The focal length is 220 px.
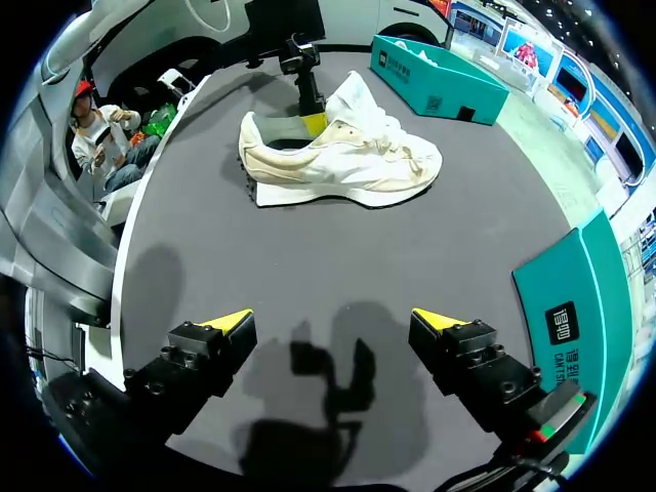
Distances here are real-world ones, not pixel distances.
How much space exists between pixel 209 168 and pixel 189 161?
71mm

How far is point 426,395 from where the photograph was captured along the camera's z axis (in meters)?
0.18

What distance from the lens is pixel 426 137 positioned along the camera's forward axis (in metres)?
0.39

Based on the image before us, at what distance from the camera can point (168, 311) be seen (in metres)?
0.22

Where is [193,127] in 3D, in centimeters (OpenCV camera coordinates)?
(-34.1, -27.1, 41.3)

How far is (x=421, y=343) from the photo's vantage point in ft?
0.31

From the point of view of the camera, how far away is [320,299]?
0.771ft

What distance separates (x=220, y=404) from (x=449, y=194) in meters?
0.44

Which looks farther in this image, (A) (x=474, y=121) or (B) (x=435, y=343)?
(A) (x=474, y=121)

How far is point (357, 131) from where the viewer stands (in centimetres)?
22.0

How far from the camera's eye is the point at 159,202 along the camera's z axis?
0.30 metres

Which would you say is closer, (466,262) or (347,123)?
(347,123)

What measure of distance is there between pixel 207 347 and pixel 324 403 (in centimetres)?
18.2

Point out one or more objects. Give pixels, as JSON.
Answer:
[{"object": "tongue", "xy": [359, 92]}]

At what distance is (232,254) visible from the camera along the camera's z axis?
258 millimetres

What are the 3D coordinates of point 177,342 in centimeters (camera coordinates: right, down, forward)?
(-6.0, 4.2, 6.2)

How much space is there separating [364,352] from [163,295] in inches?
10.59

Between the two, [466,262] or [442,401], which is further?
[466,262]
